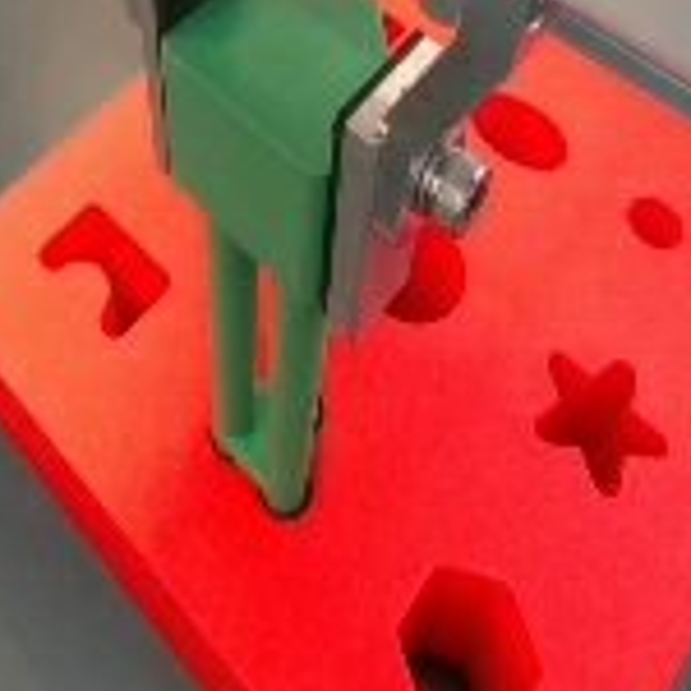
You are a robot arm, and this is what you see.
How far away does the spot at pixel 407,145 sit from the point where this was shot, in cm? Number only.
10.9

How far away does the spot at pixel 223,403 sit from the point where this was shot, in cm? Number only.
18.8

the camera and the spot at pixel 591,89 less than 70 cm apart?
Yes

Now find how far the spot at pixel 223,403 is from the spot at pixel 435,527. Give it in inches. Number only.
2.5

